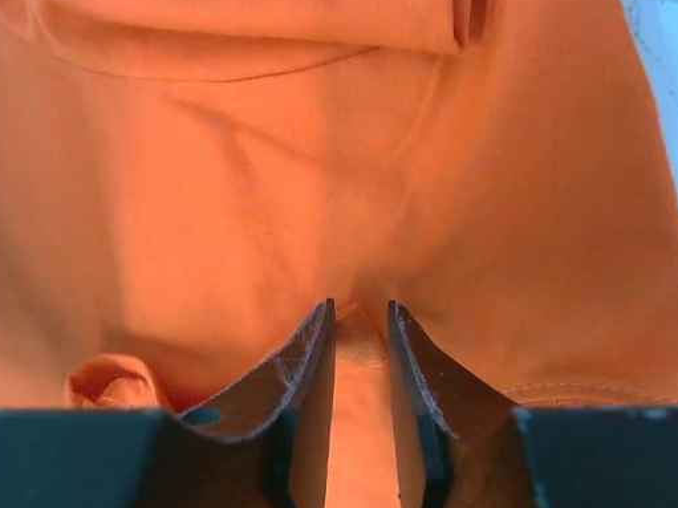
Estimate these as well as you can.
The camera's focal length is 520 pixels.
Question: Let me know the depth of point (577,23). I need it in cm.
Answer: 10.5 cm

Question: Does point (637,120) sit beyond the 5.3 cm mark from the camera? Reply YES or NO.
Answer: YES

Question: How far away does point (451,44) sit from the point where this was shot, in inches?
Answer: 4.5 in

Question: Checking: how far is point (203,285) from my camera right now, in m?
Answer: 0.181 m

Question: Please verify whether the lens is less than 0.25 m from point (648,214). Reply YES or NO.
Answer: YES

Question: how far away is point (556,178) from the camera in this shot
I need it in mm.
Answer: 121 mm

